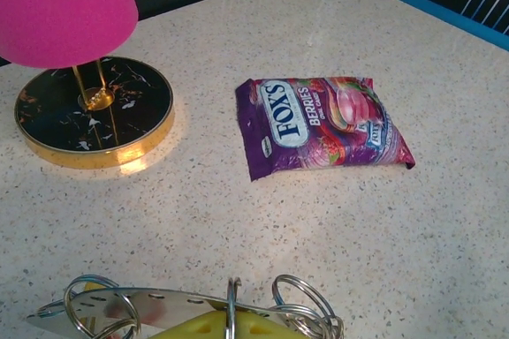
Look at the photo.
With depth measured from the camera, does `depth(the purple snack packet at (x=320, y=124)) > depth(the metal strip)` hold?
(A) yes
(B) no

A

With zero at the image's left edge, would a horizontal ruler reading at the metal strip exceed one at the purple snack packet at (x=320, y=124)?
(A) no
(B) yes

A

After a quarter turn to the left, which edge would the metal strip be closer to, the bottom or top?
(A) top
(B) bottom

B

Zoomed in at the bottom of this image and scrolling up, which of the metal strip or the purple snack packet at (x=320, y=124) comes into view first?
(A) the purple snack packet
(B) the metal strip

B

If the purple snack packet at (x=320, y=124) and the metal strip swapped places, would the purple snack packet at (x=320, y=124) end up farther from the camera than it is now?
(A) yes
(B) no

B

